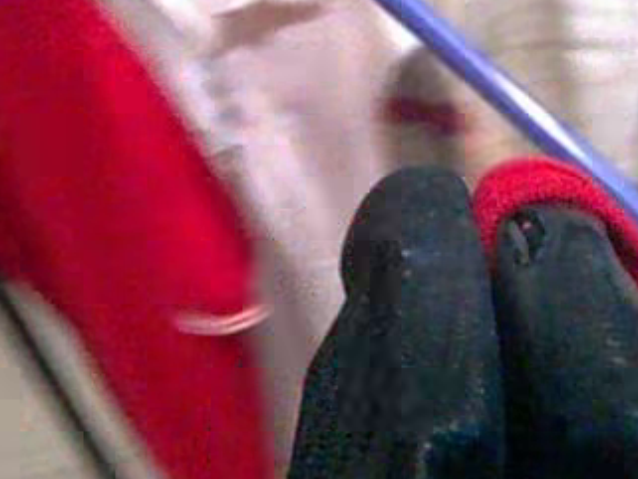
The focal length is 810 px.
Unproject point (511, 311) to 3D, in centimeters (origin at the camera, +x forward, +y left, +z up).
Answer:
(7.4, -1.8, -0.7)

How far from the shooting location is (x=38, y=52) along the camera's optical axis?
1.526 ft

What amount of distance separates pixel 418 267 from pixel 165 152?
40.2 cm

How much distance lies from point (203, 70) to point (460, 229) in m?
0.53

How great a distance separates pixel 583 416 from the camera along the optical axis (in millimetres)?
61

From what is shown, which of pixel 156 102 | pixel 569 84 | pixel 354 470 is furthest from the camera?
pixel 569 84

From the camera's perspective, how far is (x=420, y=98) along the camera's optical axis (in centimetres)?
46.2

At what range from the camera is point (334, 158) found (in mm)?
538

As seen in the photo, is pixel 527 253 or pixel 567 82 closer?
pixel 527 253

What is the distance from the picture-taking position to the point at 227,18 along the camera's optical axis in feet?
1.68

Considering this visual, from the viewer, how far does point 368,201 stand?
0.09 m

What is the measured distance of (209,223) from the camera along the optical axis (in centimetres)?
48.1

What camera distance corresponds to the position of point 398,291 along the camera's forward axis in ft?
0.23

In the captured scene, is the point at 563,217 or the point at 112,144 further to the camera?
the point at 112,144

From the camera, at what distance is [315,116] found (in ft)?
1.72

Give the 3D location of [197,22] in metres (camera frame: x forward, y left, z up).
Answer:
(0.561, 0.084, 0.151)

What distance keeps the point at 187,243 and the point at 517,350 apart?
0.42 m

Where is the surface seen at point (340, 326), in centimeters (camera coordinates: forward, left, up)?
(7.3, -0.2, -0.8)

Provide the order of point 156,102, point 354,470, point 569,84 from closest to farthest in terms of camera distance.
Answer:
point 354,470, point 156,102, point 569,84

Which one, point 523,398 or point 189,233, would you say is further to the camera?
point 189,233

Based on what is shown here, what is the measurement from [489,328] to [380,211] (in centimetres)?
1.9

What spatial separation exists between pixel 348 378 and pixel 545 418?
16mm
